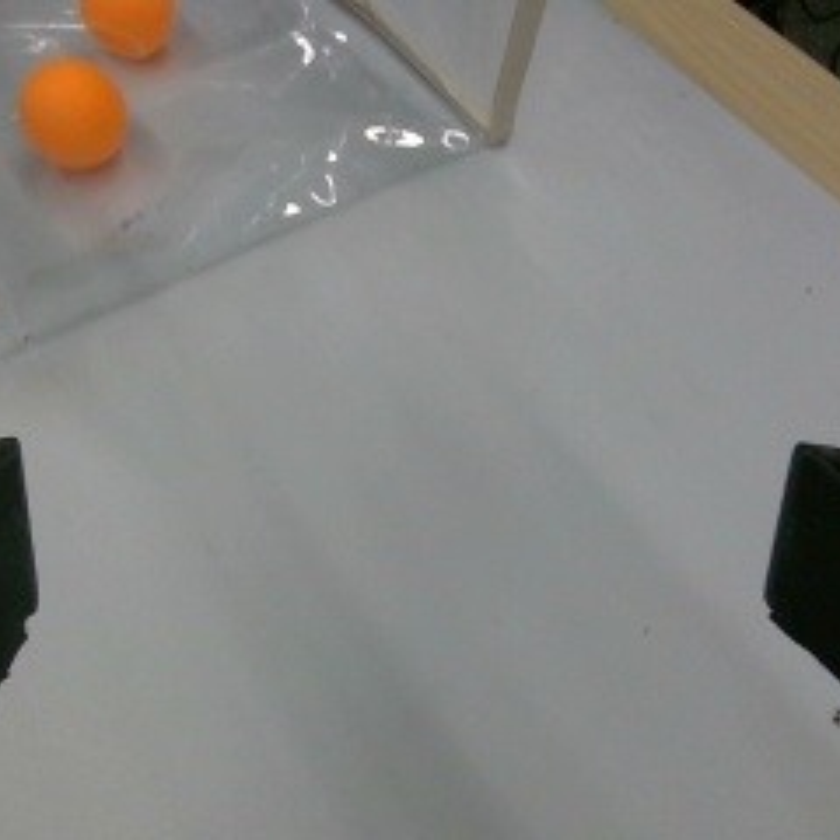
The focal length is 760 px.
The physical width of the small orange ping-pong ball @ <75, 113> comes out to 3.9 centimeters.
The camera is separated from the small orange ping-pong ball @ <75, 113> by 28.6 centimeters.
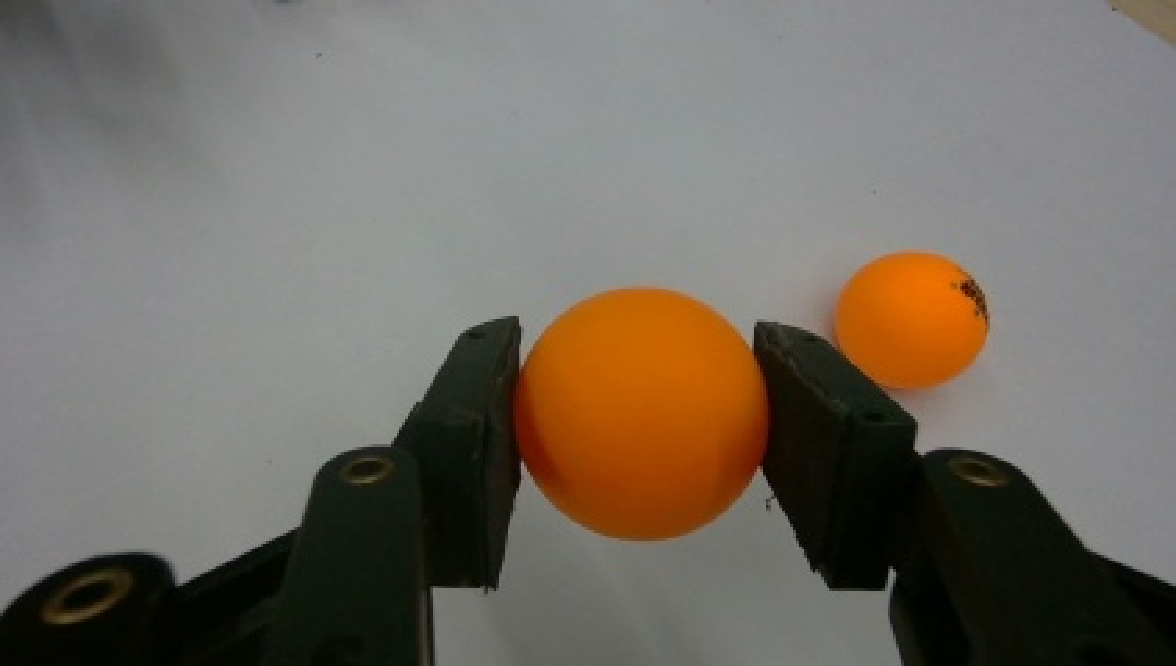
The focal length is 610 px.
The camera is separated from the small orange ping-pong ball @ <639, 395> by 7.8 centimeters.
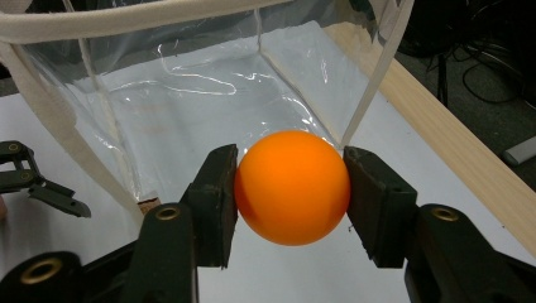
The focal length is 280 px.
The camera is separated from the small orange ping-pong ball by 8.3 centimeters.
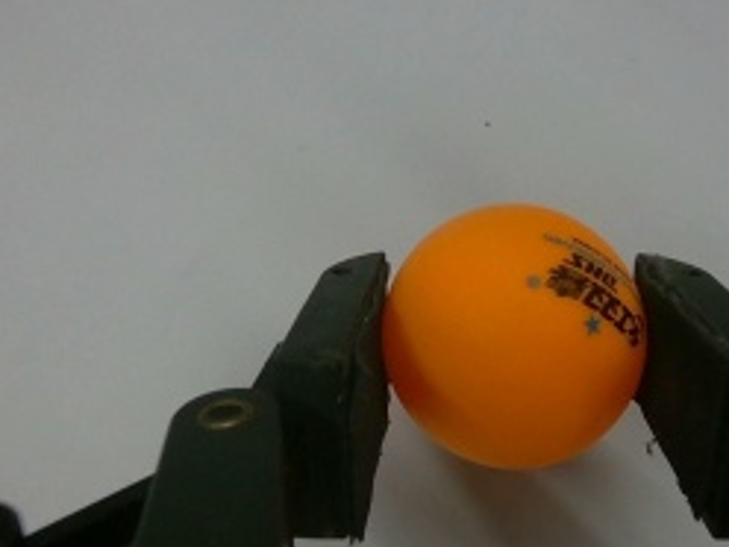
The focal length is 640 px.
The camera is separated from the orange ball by 7.0 centimeters.
